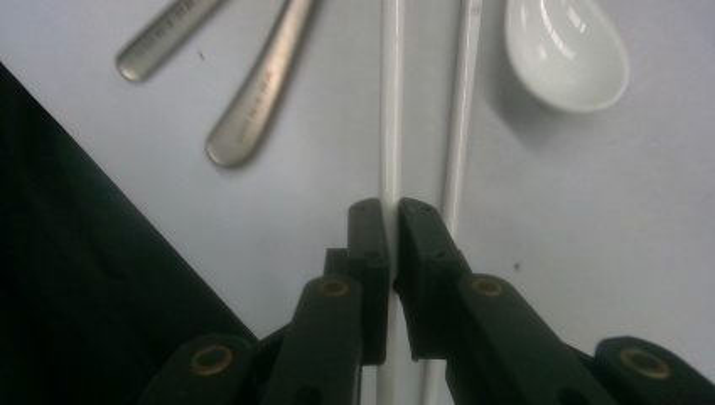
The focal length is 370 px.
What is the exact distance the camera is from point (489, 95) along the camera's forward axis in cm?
14.8

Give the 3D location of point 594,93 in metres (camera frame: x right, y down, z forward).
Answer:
(0.084, -0.038, 0.128)

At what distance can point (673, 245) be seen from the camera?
0.154 m

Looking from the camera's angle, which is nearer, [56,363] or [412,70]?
[412,70]

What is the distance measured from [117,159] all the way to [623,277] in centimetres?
21.0

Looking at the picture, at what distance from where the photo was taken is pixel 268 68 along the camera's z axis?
13.9 cm

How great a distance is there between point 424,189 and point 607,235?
80 millimetres

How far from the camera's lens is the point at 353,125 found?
0.145 metres

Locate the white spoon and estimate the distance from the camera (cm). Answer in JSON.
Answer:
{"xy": [567, 53], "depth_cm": 13.4}

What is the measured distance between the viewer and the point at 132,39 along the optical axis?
0.140m

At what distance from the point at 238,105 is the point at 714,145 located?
197 millimetres

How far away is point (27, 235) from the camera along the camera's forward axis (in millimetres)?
167

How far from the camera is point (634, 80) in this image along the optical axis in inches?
5.99

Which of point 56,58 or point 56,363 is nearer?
point 56,58

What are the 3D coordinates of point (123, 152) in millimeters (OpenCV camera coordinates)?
(-90, -19, 140)

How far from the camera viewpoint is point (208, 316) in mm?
144

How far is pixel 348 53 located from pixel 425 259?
10.1 centimetres
